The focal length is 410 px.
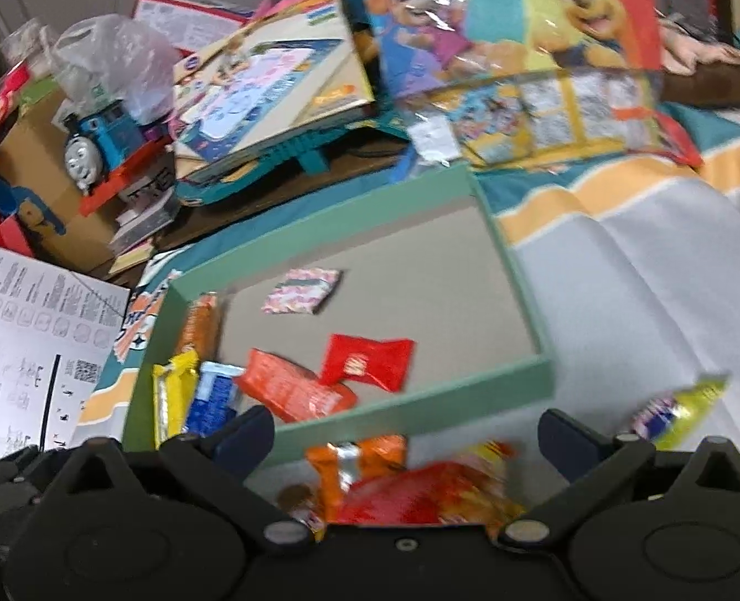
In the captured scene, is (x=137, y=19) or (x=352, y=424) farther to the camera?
(x=137, y=19)

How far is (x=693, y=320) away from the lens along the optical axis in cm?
23.9

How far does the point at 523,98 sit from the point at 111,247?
0.777 metres

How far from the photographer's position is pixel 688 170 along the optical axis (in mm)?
327

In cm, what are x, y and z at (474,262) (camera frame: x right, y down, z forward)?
(9.6, -3.6, 36.9)

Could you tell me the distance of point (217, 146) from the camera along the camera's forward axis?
548mm

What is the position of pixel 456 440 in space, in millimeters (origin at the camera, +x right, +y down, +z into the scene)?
(59, 97, 269)

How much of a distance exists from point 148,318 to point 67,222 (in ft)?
1.367

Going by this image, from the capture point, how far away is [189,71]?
56.9 cm

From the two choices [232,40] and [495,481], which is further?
[232,40]

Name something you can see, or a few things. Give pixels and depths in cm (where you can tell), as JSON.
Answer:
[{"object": "printed paper sheet", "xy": [8, 346]}, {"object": "orange pack", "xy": [356, 467], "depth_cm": 26.4}, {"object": "red pack", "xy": [423, 492], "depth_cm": 19.3}, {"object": "green-walled cardboard tray", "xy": [428, 395], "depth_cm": 24.2}, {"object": "striped cloth", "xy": [638, 290], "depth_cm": 27.5}, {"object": "large cartoon snack bag", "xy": [511, 19], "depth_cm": 33.6}]

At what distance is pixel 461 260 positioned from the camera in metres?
0.377

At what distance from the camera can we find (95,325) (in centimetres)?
68.7

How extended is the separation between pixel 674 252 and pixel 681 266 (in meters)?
0.017

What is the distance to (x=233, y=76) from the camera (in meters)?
0.542

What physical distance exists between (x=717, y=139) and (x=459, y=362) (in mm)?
408

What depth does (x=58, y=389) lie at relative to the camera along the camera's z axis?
0.553 metres
